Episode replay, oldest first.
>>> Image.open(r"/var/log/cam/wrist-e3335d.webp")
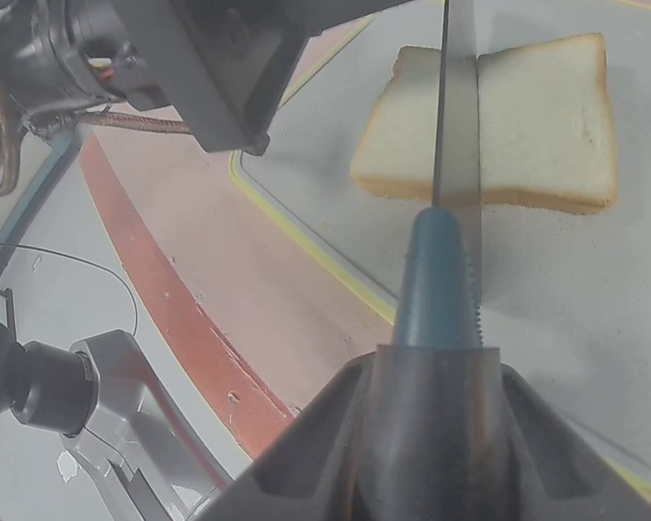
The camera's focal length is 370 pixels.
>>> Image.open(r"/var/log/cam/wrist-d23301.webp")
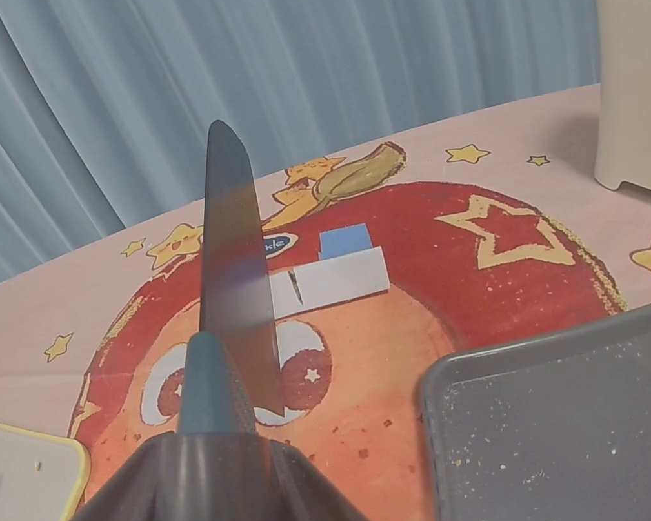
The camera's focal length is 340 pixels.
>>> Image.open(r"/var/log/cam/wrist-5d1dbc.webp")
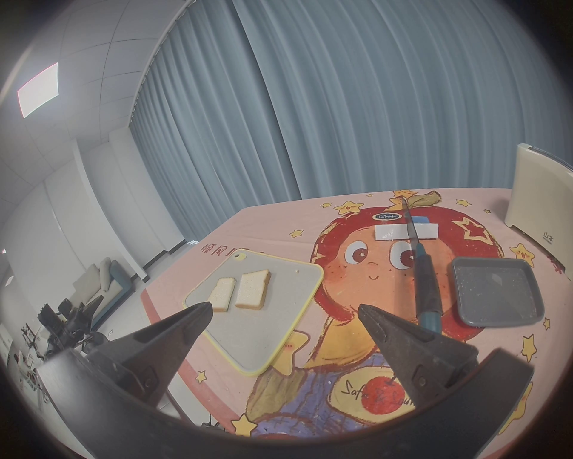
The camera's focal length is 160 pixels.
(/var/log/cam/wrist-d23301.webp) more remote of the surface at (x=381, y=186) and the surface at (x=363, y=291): The surface at (x=381, y=186).
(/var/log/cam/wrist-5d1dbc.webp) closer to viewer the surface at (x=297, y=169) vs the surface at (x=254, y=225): The surface at (x=254, y=225).
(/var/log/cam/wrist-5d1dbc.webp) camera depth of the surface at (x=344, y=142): 832 millimetres.
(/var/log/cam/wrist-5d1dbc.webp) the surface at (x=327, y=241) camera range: 319 millimetres.
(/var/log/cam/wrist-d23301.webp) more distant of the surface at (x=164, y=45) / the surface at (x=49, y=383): The surface at (x=164, y=45).
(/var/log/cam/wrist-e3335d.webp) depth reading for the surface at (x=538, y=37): 132 millimetres.
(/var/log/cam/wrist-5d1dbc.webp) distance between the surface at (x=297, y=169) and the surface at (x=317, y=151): 178 millimetres.
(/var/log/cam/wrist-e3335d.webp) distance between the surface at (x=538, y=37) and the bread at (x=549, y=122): 65 millimetres.
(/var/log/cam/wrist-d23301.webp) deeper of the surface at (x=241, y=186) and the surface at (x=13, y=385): The surface at (x=13, y=385).
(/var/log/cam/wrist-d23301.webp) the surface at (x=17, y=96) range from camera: 611 millimetres.
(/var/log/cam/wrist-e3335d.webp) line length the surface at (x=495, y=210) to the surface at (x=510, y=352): 49 millimetres.
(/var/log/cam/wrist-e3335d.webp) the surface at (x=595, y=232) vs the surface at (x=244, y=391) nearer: The surface at (x=595, y=232).
